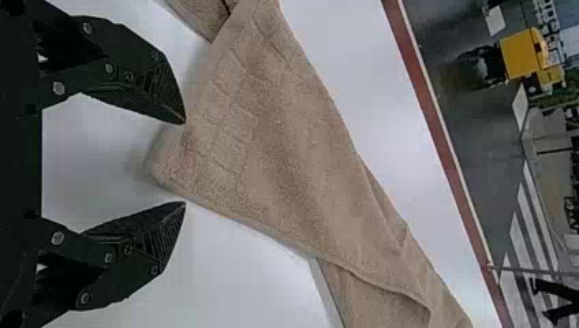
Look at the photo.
[request] Distance from the surface at column 466, row 200 to the towel at column 273, row 137?
[reply] Approximately 3.24 metres
[request] Can you tell if the towel at column 273, row 137 is closer to the camera than the surface at column 444, row 116? (yes/no)
[reply] Yes
[request] Guess how far the surface at column 440, row 122 is from the lens.
[reply] Approximately 2.87 metres
[request] From the camera's viewpoint, is the surface at column 466, row 200 closer in than the surface at column 324, row 198? (yes/no)
[reply] No
[request] what depth is the surface at column 482, row 207 at
[reply] Approximately 3.27 metres
[request] More than 5 metres between the camera and the surface at column 433, row 116? (yes/no)
[reply] No
[request] What's the depth to the surface at column 436, row 105?
[reply] Approximately 2.87 metres
